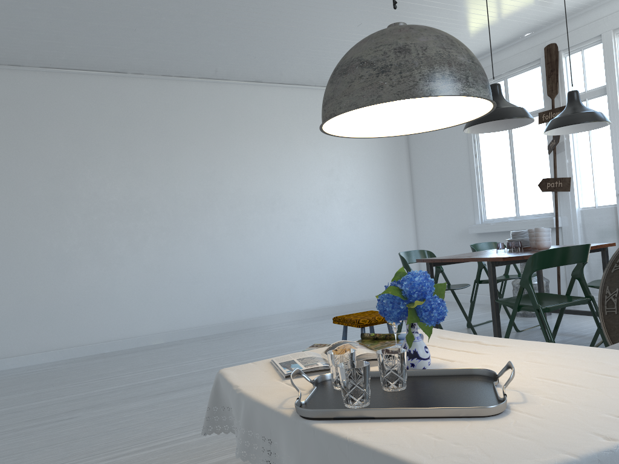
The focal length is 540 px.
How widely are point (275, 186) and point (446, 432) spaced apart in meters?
7.10

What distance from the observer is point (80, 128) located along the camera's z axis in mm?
6921

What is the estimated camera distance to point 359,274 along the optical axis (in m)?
8.88

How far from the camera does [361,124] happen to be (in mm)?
2122

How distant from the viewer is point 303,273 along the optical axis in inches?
330

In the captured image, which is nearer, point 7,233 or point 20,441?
point 20,441

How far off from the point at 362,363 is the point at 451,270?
7535mm

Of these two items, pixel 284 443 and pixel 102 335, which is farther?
pixel 102 335

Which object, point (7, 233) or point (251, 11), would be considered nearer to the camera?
point (251, 11)

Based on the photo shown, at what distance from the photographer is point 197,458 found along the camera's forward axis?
3.11 m

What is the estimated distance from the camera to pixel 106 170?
7.05 m

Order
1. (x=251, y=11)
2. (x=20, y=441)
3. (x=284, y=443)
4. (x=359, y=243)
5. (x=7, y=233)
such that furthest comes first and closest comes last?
(x=359, y=243) > (x=7, y=233) > (x=251, y=11) > (x=20, y=441) > (x=284, y=443)

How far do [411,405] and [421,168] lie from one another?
26.6 ft

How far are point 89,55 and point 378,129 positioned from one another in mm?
5537

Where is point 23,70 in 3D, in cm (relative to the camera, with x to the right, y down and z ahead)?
(-354, -212, 664)

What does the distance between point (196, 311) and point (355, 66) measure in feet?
20.7

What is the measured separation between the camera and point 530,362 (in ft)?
6.05

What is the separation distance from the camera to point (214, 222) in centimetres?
773

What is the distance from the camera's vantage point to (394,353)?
1.70m

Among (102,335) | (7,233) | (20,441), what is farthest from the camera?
(102,335)

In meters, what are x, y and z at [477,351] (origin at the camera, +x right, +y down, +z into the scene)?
(0.66, 0.43, 2.10)

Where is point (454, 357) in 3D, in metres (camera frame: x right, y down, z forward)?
(0.55, 0.44, 2.03)

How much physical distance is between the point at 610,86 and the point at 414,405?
20.2 ft
